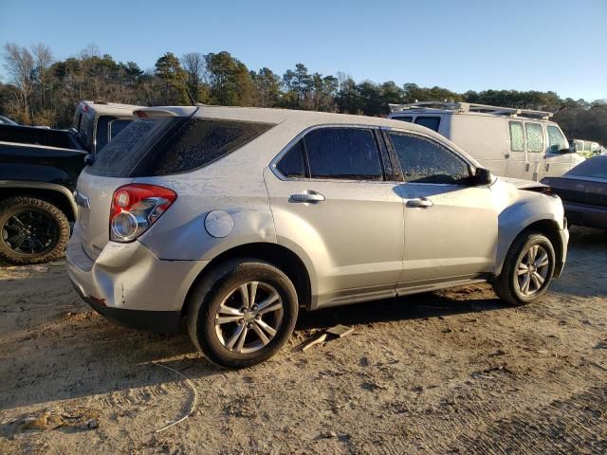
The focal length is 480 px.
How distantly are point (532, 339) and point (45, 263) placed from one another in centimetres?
528

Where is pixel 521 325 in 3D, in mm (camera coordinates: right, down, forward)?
(1946, 878, 4289)

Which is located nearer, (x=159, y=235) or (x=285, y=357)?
(x=159, y=235)

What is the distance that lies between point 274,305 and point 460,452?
4.76 ft

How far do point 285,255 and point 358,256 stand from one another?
23.3 inches

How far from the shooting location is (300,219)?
3328 millimetres

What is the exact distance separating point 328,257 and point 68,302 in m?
2.61

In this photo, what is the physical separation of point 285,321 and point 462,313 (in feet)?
6.76

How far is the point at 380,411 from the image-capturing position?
2854 mm

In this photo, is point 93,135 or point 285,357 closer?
point 285,357

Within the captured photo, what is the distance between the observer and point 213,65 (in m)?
55.5

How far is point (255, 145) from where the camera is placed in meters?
3.32

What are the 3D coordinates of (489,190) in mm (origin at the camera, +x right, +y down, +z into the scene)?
(1709, -344, 4398)

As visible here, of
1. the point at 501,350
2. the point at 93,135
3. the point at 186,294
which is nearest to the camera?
the point at 186,294

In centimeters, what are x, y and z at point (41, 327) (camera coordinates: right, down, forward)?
(-214, 82, 391)

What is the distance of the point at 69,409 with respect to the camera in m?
2.78

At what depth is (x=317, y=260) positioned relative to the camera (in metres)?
3.42

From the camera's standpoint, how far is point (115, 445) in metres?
2.47

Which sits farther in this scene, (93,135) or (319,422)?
(93,135)

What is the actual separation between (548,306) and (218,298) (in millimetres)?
3505

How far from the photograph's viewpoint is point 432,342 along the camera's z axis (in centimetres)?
386

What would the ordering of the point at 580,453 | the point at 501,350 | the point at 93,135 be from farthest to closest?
the point at 93,135
the point at 501,350
the point at 580,453

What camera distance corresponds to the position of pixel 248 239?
3.12 m
